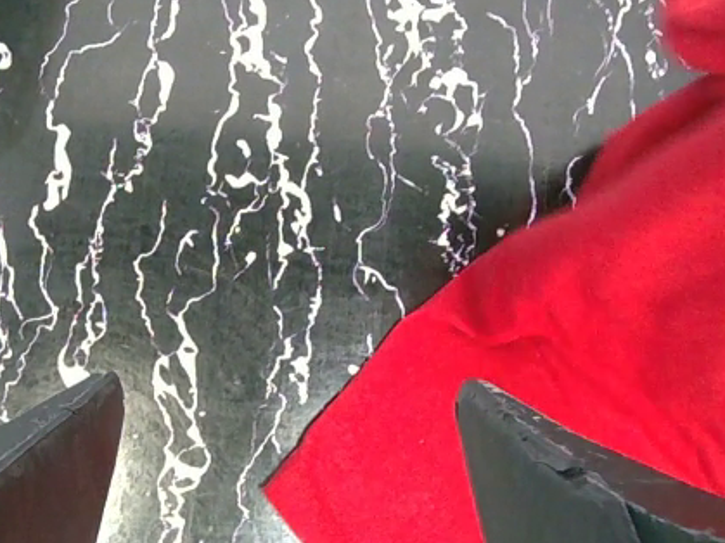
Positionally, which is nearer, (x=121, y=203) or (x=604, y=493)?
(x=604, y=493)

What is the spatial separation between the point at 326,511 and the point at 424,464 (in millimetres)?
63

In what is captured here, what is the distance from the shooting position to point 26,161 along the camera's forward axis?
38.8 centimetres

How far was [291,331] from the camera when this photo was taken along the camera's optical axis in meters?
0.397

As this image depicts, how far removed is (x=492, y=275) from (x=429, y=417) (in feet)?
0.295

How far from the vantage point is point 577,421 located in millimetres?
402

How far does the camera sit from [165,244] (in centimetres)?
39.3

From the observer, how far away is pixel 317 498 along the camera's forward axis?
0.379 metres

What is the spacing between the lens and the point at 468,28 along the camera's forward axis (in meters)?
0.454

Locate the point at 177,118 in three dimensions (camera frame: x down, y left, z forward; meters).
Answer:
(-0.093, 0.113, 0.409)

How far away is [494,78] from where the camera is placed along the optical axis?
450 mm

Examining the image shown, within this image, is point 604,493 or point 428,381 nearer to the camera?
point 604,493

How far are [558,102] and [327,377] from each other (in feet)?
0.762

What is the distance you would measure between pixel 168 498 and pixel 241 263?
0.467 ft

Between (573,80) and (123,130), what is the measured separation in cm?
28.9

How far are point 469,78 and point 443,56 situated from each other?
0.072 feet

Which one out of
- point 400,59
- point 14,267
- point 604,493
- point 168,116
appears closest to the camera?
point 604,493

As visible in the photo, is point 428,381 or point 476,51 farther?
point 476,51

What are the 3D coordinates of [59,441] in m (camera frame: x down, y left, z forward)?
(0.028, 0.050, 0.106)

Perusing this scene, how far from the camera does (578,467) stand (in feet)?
0.320

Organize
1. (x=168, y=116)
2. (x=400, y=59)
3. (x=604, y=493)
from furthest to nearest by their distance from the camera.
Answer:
(x=400, y=59)
(x=168, y=116)
(x=604, y=493)

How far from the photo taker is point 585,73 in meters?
0.462

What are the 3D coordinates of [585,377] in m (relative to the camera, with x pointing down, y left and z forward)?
(0.061, -0.126, 0.393)
